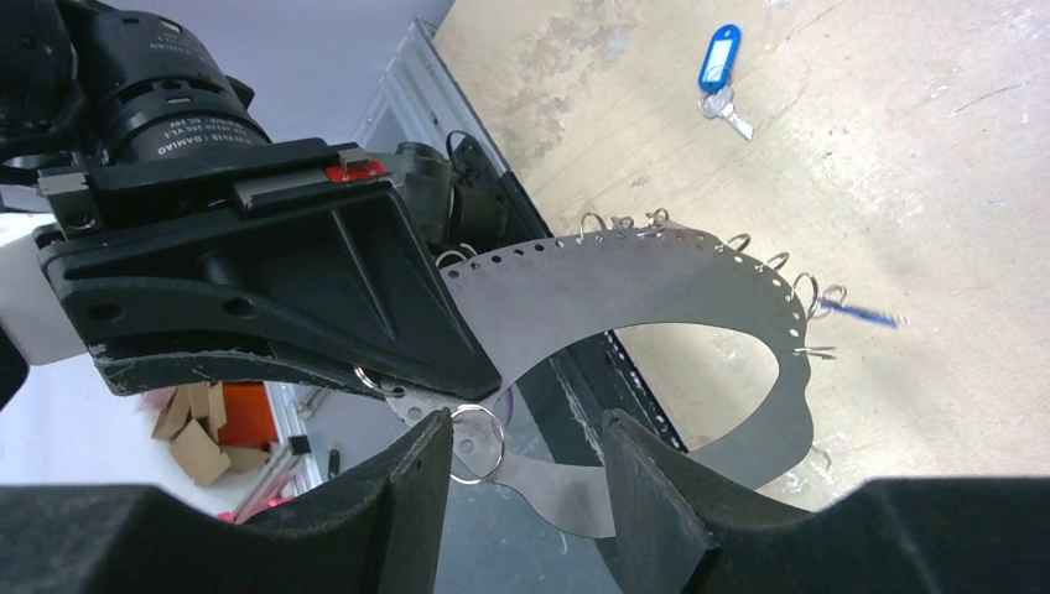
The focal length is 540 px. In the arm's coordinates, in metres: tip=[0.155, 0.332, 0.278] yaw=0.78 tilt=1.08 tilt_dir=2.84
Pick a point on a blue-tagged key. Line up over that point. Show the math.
Blue-tagged key: pixel (712, 79)
Spot straight below the gripper: (804, 368)
Offset right in the picture ≈ -0.051 m
Offset up in the picture ≈ 0.207 m
Picture right, in the arm's axes = (cos(yaw), sin(yaw)) = (cos(0.78), sin(0.78)) = (0.711, 0.703)
Picture up, in the arm's axes = (-sin(yaw), cos(yaw)) = (-0.703, 0.711)
Move = offset right × picture right + offset up × picture up = -0.051 × (0.711, 0.703) + 0.207 × (-0.703, 0.711) = (-0.182, 0.111) m
Target = tip + move = (0.155, 0.332) + (-0.182, 0.111) = (-0.027, 0.443) m
Length of the move = √((-0.182)² + 0.111²) = 0.213 m
Already lined up (within 0.02 m)? 0.213 ≥ 0.02, so no
